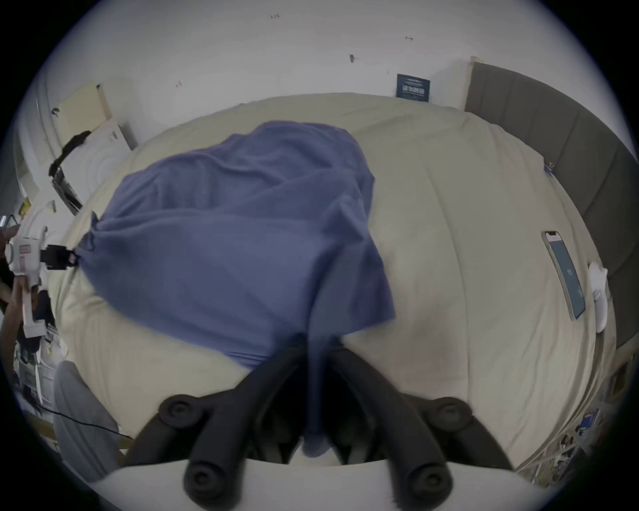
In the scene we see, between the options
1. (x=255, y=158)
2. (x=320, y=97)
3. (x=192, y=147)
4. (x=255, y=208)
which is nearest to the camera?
(x=255, y=208)

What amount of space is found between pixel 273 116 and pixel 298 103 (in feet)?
0.60

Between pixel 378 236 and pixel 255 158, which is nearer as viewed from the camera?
pixel 378 236

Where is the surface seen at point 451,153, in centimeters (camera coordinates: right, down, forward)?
(22.9, -17.8, 24.4)

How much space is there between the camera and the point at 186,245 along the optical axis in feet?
0.50

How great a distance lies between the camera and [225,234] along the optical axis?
6.10 inches

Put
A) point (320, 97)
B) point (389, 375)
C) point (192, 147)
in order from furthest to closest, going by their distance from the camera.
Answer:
point (320, 97)
point (192, 147)
point (389, 375)

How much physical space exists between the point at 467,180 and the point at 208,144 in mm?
511

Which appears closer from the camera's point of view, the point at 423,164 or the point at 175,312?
the point at 175,312

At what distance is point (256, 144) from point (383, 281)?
0.25 meters

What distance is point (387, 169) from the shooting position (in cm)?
21.7

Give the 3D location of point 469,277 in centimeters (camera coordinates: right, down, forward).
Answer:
(13.4, 1.9, 13.4)

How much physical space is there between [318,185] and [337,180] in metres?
0.02

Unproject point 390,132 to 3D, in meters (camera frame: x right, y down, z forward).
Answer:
(0.130, -0.227, 0.285)

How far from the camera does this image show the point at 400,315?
125 mm

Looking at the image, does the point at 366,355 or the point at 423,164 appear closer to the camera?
the point at 366,355

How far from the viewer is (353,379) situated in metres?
0.06

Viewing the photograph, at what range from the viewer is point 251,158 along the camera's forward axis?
0.22 metres

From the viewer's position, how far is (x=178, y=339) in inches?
4.78

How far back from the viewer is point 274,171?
8.17 inches

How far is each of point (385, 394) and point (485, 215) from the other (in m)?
0.23

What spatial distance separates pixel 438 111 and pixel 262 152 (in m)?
0.61

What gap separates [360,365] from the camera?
73 mm
